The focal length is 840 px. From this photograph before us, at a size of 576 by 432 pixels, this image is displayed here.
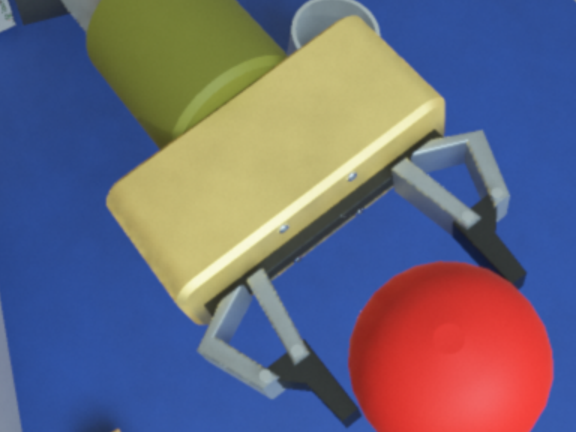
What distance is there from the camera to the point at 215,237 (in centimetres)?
32.6

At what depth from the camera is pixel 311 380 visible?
314 millimetres

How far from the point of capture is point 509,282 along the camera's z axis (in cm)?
30.5

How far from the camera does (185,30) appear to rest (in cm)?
35.2

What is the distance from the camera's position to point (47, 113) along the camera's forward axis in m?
0.693

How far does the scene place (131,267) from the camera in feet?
2.135
